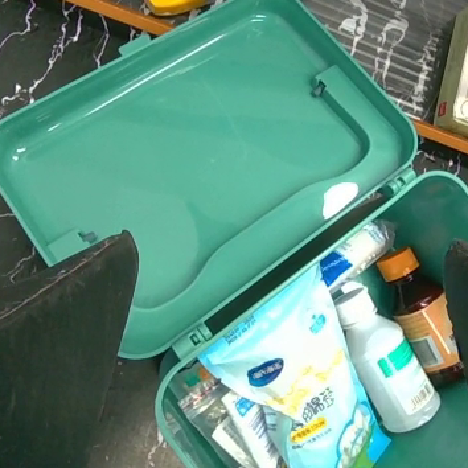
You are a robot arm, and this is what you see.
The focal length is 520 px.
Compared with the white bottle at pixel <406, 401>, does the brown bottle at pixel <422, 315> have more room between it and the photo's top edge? no
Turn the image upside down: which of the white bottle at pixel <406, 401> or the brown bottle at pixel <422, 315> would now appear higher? the white bottle
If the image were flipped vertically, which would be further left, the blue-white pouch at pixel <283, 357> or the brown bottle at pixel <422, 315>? the blue-white pouch
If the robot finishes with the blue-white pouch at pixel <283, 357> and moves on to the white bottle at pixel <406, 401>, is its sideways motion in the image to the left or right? right
